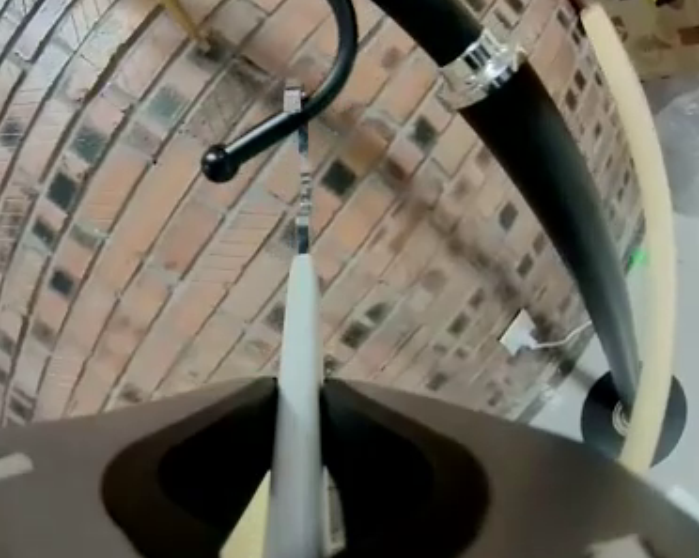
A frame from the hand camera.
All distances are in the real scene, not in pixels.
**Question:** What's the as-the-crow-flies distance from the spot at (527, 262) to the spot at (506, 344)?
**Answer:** 19.0 cm.

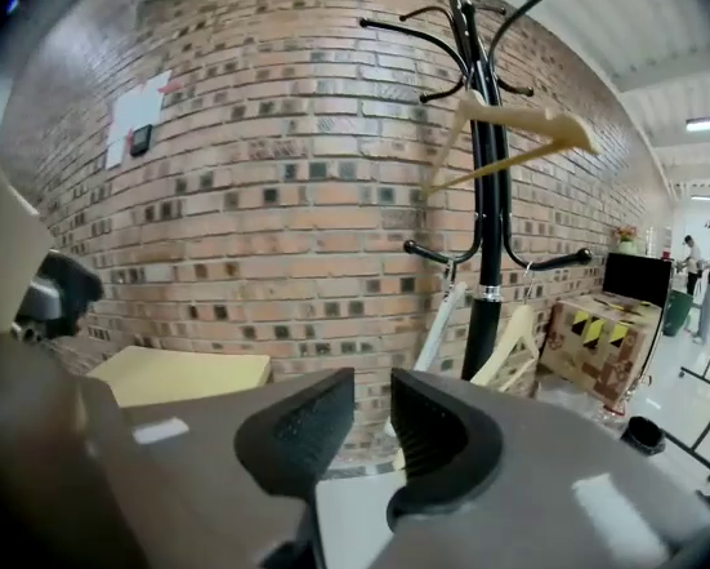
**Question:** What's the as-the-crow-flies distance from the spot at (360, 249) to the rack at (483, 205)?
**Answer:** 30.9 cm.

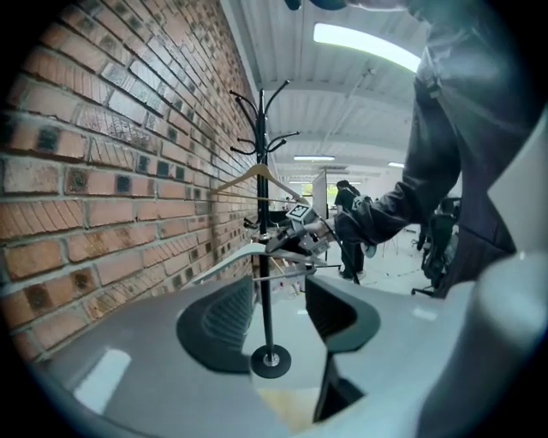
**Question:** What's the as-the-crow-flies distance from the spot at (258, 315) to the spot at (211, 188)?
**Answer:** 126.4 cm.

